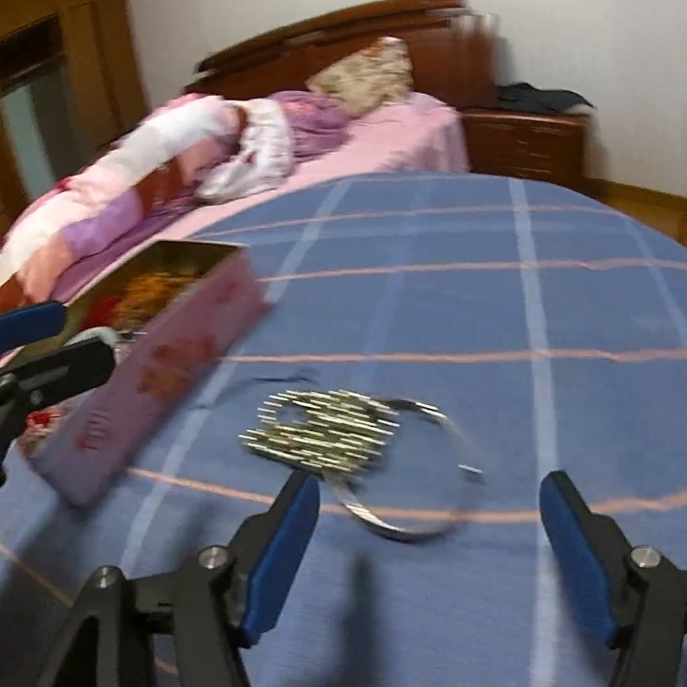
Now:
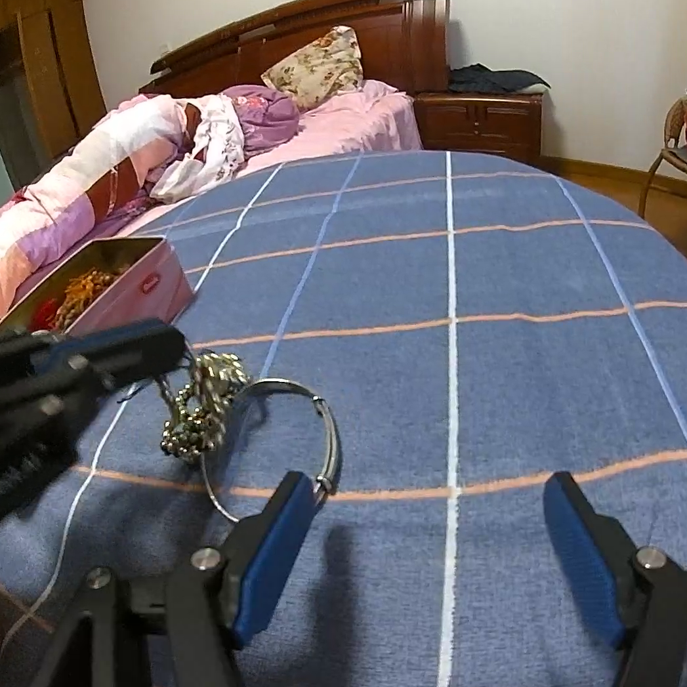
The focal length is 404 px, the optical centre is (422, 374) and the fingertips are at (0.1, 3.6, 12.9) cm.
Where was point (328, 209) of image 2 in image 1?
[401, 230]
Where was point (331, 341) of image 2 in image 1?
[418, 365]
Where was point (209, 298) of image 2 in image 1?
[286, 310]
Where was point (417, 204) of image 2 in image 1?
[491, 233]
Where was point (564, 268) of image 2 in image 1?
[635, 308]
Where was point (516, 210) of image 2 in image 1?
[588, 247]
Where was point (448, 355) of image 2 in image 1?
[531, 386]
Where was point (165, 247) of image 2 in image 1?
[241, 256]
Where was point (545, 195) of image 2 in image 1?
[615, 233]
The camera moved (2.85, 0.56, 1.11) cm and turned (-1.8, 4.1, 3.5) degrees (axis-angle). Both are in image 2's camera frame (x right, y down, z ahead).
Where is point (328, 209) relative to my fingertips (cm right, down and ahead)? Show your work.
Match in image 1: (401, 230)
Lens distortion: too large to triangulate
Estimated depth ≈ 30.0 cm
Right of the camera ≈ -7.6 cm
Down from the camera ≈ -13.3 cm
From the fingertips = (right, down, depth) - fingertips = (-7.6, -13.3, 30.0) - (0.1, 3.6, 12.9) = (-7.7, -16.9, 17.1) cm
Between the fingers? no
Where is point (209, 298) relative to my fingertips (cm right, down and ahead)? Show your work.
Match in image 1: (286, 310)
Lens distortion: too large to triangulate
Estimated depth ≈ 24.3 cm
Right of the camera ≈ -14.4 cm
Down from the camera ≈ -5.2 cm
From the fingertips = (right, down, depth) - fingertips = (-14.4, -5.2, 24.3) - (0.1, 3.6, 12.9) = (-14.5, -8.8, 11.4) cm
Between the fingers? no
